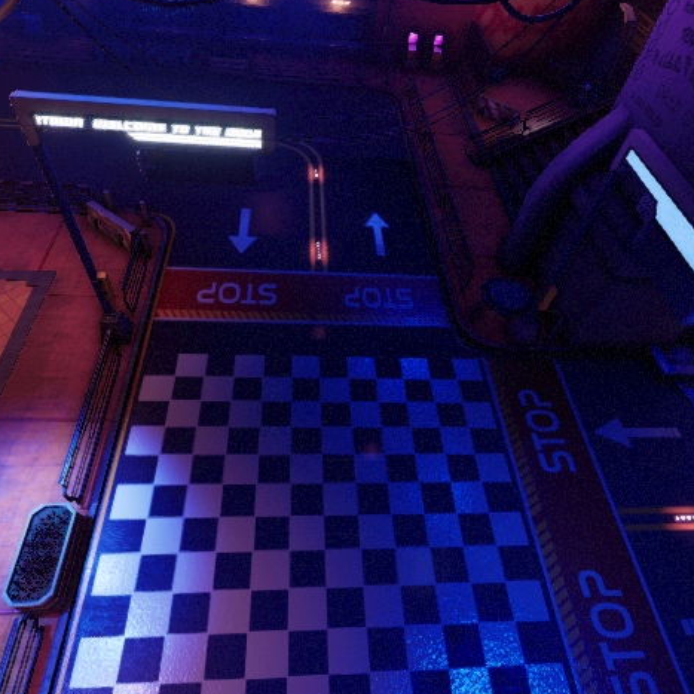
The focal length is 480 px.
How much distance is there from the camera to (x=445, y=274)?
19.0 m

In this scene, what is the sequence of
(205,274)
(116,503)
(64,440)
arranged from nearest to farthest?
(116,503) → (64,440) → (205,274)

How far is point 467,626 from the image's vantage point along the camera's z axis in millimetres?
10955

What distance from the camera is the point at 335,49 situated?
3130cm

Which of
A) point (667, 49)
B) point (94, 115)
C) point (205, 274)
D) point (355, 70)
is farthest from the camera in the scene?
point (355, 70)

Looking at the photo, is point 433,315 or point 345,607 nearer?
point 345,607

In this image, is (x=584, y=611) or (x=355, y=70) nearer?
(x=584, y=611)

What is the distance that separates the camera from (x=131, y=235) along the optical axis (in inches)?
691

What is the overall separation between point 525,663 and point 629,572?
3.93 meters

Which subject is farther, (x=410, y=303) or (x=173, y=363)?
(x=410, y=303)

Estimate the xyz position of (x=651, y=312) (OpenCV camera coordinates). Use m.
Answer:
(10.04, -1.06, 15.96)

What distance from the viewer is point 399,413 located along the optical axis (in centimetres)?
1475

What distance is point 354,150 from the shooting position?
2483 cm

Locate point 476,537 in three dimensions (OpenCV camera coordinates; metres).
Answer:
(3.45, 5.13, 12.41)

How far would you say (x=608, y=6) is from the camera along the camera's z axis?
30.4m

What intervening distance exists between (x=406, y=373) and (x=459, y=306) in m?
3.85

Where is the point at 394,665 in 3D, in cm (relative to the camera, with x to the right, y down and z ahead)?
(107, 725, 1028)

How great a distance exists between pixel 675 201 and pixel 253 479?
39.0ft

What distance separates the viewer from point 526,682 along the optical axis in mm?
10306

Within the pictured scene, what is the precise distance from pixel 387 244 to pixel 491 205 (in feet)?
19.3

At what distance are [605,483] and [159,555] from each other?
12.6m

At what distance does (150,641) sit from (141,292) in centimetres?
1114

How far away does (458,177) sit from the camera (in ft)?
78.0
